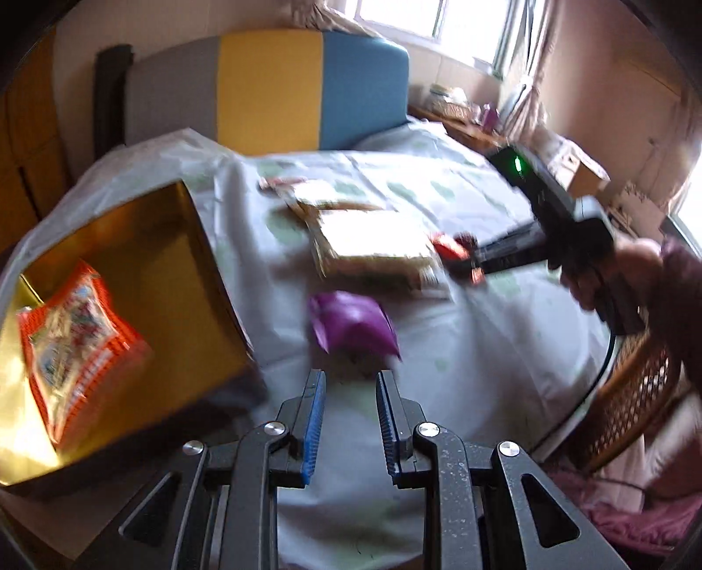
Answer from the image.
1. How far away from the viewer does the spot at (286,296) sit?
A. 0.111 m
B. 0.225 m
B. 0.225 m
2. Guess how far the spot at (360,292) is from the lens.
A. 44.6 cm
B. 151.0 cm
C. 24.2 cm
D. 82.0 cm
C. 24.2 cm
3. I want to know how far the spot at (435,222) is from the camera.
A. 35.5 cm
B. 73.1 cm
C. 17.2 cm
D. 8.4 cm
A. 35.5 cm
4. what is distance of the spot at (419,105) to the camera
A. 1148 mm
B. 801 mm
A. 1148 mm
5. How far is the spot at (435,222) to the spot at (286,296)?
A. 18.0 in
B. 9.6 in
B. 9.6 in
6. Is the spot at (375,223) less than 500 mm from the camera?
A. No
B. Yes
B. Yes
